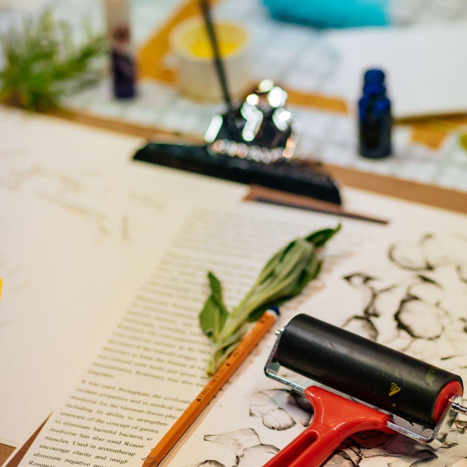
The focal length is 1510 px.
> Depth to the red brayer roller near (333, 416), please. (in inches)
30.1 inches
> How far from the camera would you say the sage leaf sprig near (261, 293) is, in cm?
84.8 centimeters
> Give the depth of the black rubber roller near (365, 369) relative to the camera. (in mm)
769 millimeters
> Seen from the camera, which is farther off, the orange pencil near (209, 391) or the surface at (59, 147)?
the surface at (59, 147)
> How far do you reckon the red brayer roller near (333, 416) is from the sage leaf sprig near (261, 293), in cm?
10.9 centimeters
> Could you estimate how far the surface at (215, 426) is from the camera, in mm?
781 millimeters
